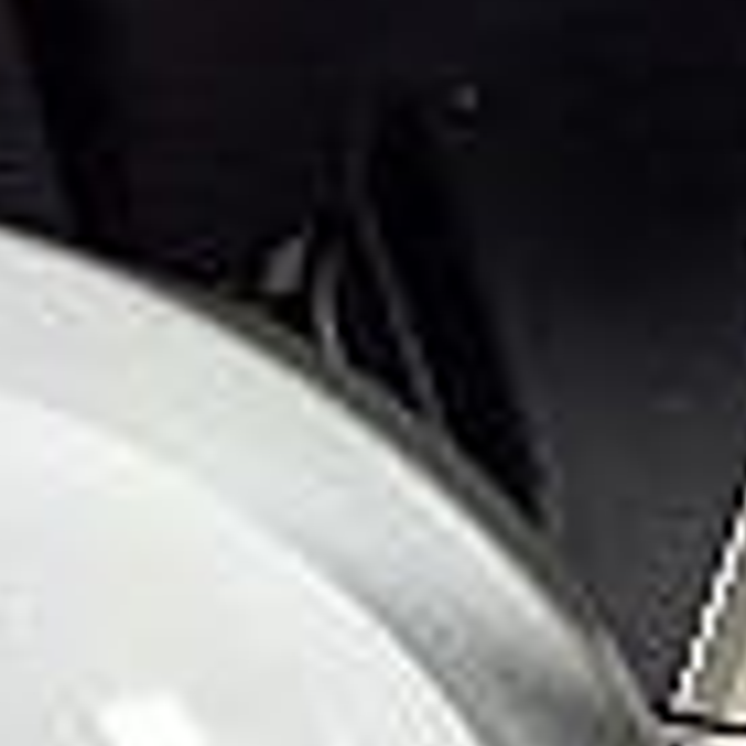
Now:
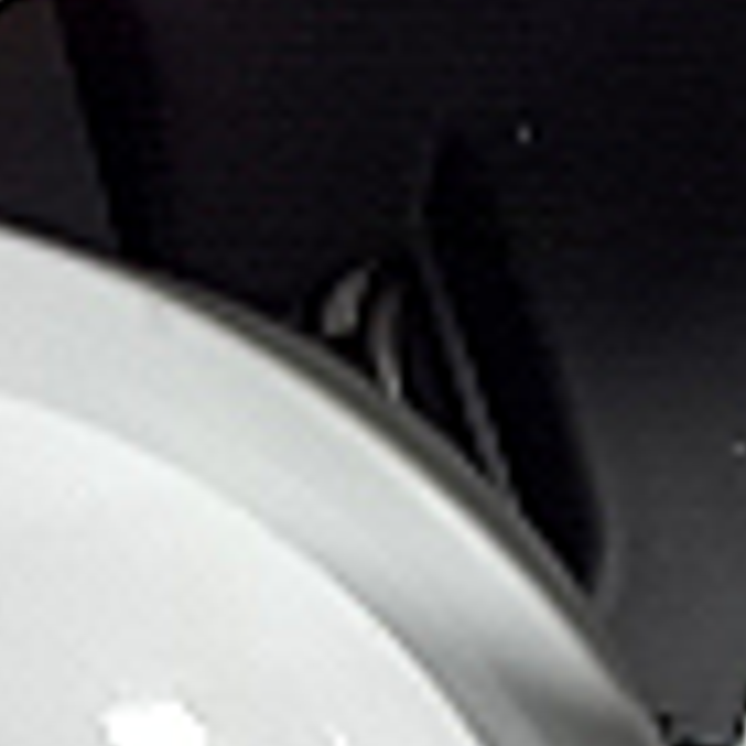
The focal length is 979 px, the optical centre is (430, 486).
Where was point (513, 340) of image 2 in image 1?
[456, 304]
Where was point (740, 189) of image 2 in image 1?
[676, 154]
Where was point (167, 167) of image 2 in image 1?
[115, 130]
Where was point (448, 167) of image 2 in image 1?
[392, 131]
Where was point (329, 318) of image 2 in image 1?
[271, 281]
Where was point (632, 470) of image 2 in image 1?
[571, 432]
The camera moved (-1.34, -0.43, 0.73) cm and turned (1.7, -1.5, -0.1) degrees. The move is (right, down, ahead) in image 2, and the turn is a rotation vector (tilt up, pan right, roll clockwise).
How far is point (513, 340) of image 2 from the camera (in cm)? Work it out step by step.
In image 1: (456, 304)
Lens distortion: small
With the camera's turn undone = (456, 304) rotated by (-1.7, 1.5, 0.1) degrees = (482, 334)
Shift in x = 482 - 513 = -31 px
Pixels from centre = 482 - 430 = 52 px
Depth = (focal length · move right - pixels from centre · move ahead) / shift = (979 · (-1.34) - 52 · 0.73) / (-31) = (-1311.86 - 37.96) / (-31) = -1349.82 / (-31) = 43.5 cm
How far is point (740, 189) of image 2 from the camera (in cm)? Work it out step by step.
In image 1: (676, 154)
Lens distortion: small
With the camera's turn undone = (676, 154) rotated by (-1.7, 1.5, 0.1) degrees = (701, 184)
Shift in x = 701 - 740 = -39 px
Pixels from centre = 701 - 430 = 271 px
Depth = (focal length · move right - pixels from centre · move ahead) / shift = (979 · (-1.34) - 271 · 0.73) / (-39) = (-1311.86 - 197.83) / (-39) = -1509.69 / (-39) = 38.7 cm
